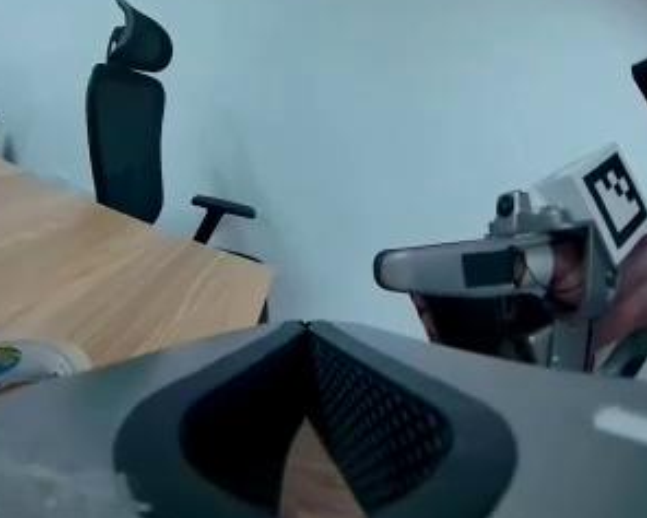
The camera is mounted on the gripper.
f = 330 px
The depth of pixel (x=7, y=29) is 99.9 centimetres.
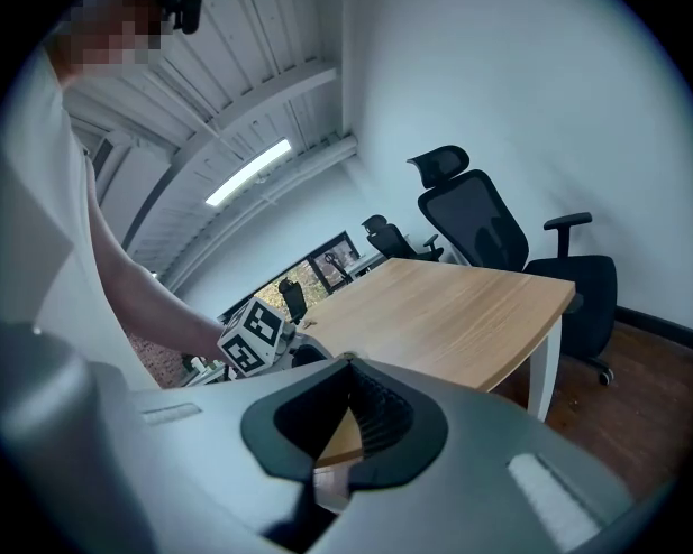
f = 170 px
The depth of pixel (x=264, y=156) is 156.8 centimetres.
